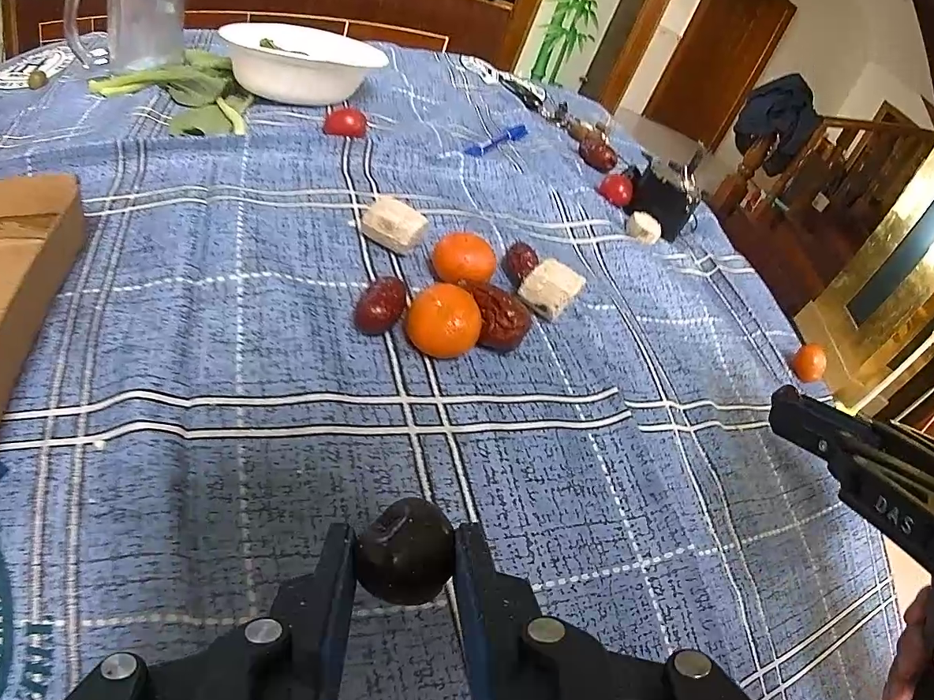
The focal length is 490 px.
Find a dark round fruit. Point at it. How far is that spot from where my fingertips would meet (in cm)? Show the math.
Where the fingertips would meet: at (405, 536), depth ~ 13.1 cm
Dark round fruit: at (405, 553), depth ~ 10.5 cm
Ahead = object depth - fingertip depth = 10.5 - 13.1 = -2.6 cm
Right of the fingertips ~ 0.0 cm
Down from the fingertips ~ -0.3 cm
Total distance = sqrt(ahead**2 + right**2 + down**2) = sqrt((-2.6)**2 + 0.0**2 + (-0.3)**2) = 2.6 cm
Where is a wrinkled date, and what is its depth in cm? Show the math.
Position in the image: (383, 300)
Edges: (357, 329), (403, 283)
Span in pixels = sqrt((403 - 357)**2 + (329 - 283)**2) = 65 px
Real span ~ 3.0 cm
Depth = focal length * real span / span in pixels = 490 * 3.0 / 65 = 22.6 cm
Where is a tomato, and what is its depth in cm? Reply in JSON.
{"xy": [339, 123], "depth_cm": 31.0}
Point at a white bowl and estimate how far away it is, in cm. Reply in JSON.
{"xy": [326, 65], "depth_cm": 30.2}
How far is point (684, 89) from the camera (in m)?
3.225
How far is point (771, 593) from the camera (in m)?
0.188
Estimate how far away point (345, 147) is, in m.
0.304
